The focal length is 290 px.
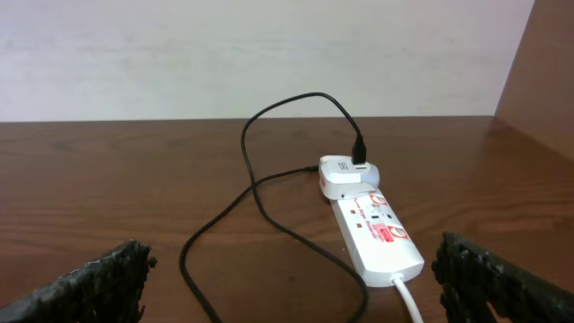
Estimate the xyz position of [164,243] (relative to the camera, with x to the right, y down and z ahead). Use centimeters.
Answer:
(-13.0, 9.1, 31.6)

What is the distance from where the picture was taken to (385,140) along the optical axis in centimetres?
55.3

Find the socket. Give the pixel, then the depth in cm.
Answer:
[377,228], 31.1 cm

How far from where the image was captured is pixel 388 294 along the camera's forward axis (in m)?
0.27

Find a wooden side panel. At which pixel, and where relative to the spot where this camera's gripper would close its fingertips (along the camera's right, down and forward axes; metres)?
[548,81], offset (0.495, -0.183, 0.446)

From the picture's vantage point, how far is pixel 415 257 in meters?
0.28

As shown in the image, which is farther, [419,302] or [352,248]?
[352,248]

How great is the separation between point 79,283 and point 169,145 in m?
0.47

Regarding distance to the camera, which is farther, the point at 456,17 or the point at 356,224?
the point at 456,17

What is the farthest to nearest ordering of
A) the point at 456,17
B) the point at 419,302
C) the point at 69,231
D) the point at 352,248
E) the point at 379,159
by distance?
the point at 456,17 > the point at 379,159 > the point at 69,231 > the point at 352,248 > the point at 419,302

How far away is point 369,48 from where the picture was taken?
57.5 centimetres

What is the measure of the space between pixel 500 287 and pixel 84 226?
39.3 centimetres

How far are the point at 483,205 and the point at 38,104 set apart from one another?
0.79 meters

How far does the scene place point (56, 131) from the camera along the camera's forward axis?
0.54m

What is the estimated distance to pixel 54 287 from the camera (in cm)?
6.7

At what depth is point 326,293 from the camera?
0.27m

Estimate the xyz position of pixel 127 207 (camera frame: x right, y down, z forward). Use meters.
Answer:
(-0.198, 0.060, 0.367)

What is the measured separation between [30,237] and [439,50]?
72.6 cm

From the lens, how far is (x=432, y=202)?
39.4cm
